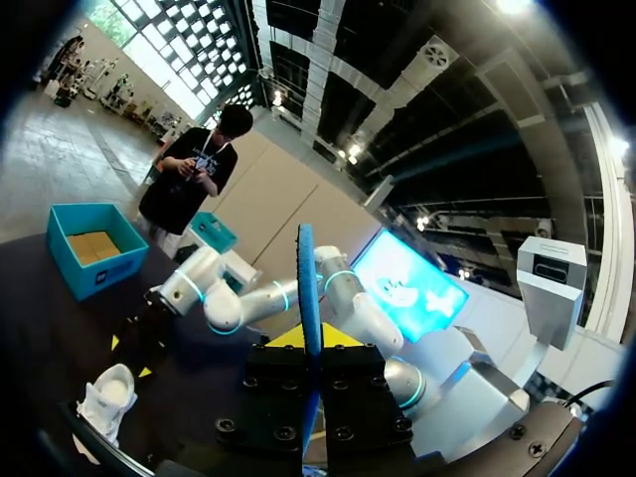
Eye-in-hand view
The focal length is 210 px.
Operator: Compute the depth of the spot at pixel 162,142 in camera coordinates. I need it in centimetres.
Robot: approx. 542.5 cm
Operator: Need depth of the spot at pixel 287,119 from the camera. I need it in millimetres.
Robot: approx. 7447 mm
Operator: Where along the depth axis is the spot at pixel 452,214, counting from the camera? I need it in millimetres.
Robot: approx. 5664 mm
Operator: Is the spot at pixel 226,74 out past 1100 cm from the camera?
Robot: no
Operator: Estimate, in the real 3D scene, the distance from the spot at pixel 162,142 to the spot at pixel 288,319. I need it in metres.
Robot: approx. 7.623 m
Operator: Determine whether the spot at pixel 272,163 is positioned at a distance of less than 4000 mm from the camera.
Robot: yes
